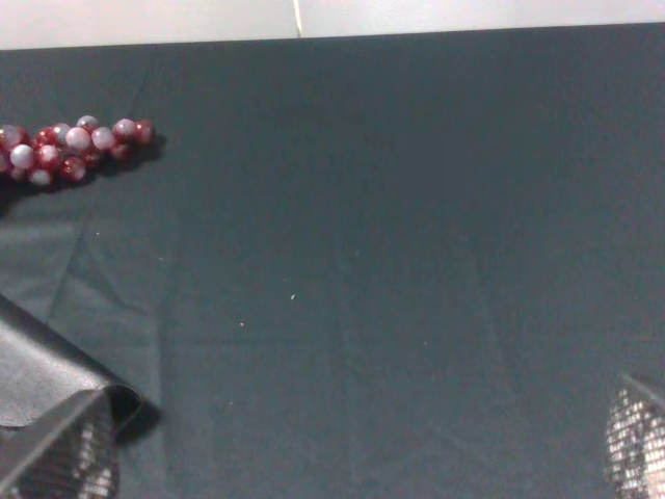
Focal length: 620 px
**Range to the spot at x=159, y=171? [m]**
0.539

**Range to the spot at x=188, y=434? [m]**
0.381

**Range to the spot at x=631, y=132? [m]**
0.526

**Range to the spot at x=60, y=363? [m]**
0.383

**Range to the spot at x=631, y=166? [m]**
0.499

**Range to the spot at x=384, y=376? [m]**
0.396

